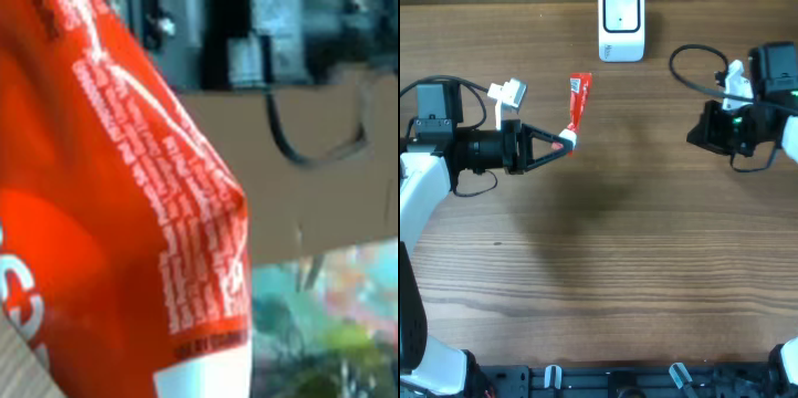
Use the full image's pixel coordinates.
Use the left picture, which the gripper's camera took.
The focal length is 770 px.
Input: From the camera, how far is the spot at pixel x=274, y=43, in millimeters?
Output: Approximately 275 millimeters.
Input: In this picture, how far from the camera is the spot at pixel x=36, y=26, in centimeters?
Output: Approximately 8.6 centimeters.
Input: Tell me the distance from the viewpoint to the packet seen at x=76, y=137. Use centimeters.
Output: Approximately 8.3 centimeters.
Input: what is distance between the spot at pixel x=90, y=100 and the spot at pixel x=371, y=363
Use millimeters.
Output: Approximately 2431 millimeters.
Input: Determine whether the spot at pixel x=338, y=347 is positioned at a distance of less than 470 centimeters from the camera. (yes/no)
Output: Yes.
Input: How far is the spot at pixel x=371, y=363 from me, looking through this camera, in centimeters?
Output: Approximately 239.1 centimeters.
